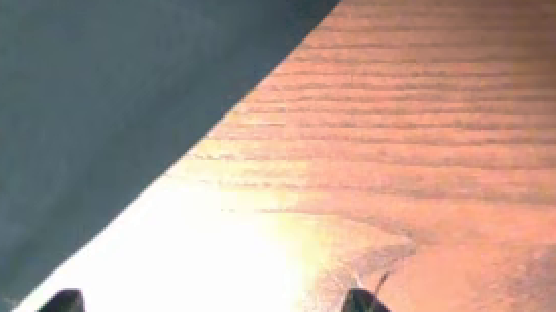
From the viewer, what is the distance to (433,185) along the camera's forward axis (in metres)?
0.264

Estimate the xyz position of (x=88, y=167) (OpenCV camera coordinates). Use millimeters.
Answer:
(-72, 4, 246)

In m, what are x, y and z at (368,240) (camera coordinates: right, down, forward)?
(0.034, 0.032, 0.263)

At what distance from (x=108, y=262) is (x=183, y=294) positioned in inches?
1.24

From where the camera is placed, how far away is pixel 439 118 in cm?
26.1

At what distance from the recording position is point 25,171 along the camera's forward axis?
0.800 feet

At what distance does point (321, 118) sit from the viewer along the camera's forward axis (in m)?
0.255

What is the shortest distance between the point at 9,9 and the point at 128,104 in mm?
58

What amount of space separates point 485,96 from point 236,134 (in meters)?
0.098

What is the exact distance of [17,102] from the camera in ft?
0.789

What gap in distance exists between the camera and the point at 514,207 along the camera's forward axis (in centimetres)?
26.8

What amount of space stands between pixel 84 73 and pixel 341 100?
0.099 m

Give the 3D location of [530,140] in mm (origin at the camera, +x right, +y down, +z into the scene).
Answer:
(97, -7, 266)

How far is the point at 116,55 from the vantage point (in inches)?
9.56

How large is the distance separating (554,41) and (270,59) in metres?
0.111

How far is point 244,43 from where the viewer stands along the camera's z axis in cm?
24.8

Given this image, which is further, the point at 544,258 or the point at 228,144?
the point at 544,258

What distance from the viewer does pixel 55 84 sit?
241mm

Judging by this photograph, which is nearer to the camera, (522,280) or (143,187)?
(143,187)

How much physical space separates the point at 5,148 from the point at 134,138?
0.049 meters

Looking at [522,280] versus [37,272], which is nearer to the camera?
[37,272]
